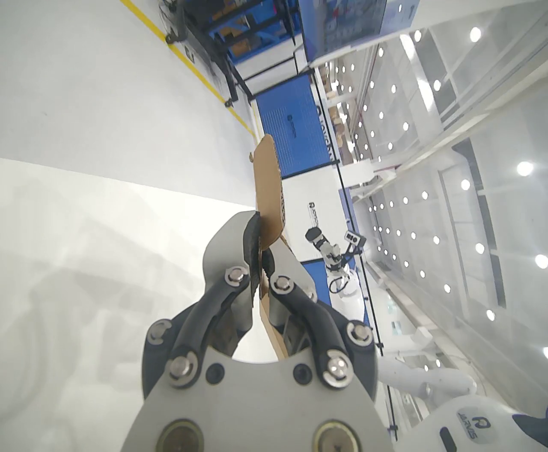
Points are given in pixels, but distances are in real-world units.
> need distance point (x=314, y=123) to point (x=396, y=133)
2.6 meters
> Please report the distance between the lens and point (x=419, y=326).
4.9 meters
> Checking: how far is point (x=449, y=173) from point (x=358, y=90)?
2.9 meters
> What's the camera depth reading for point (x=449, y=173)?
3.8 meters
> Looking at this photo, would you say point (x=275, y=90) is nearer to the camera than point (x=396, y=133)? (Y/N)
Y
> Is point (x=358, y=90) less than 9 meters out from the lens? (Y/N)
Y
